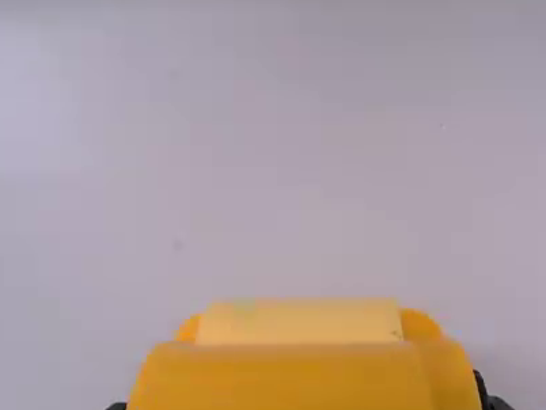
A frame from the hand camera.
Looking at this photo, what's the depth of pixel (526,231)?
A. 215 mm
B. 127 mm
B. 127 mm
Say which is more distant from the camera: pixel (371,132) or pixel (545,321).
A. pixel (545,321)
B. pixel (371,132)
B. pixel (371,132)
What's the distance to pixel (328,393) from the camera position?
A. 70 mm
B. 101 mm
A. 70 mm
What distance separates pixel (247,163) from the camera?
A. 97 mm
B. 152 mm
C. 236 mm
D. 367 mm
B. 152 mm
